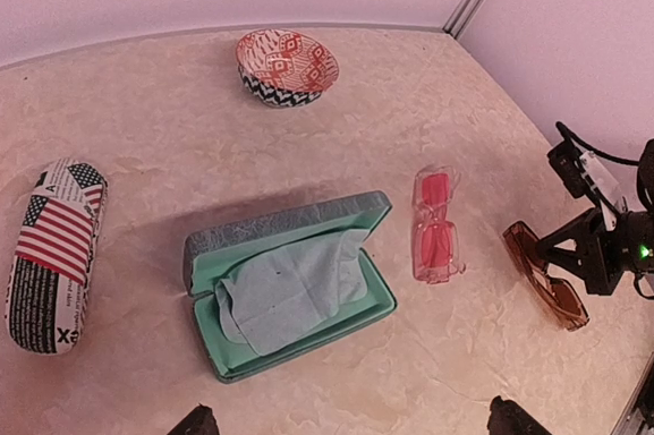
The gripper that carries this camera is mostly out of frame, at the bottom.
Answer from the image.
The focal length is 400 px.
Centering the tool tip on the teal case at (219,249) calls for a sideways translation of 8.0 centimeters left.
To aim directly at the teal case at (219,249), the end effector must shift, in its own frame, down.
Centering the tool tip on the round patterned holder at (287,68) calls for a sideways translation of 7.6 centimeters left.
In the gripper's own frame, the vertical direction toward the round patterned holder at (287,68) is up.
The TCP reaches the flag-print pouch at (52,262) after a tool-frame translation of 20.7 centimeters left, 3.3 centimeters down and 13.0 centimeters forward.
